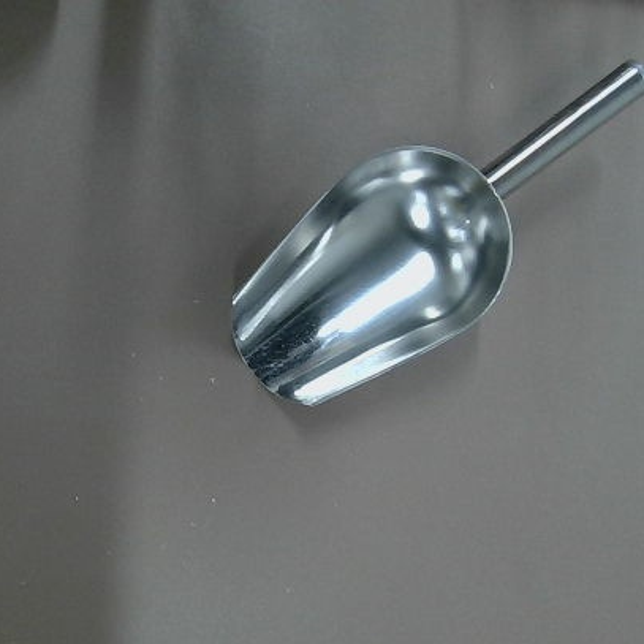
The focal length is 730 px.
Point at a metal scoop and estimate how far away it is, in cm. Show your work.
Position in the image: (393, 265)
Edges: (382, 154), (504, 276)
Size in pixels = sqrt((504 - 382)**2 + (276 - 154)**2) = 173 px
True size ~ 8.5 cm
Depth = focal length * true size / size in pixels = 730 * 8.5 / 173 = 35.9 cm
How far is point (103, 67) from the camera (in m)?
0.394
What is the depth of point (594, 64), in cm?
41.4
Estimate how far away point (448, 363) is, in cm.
39.8
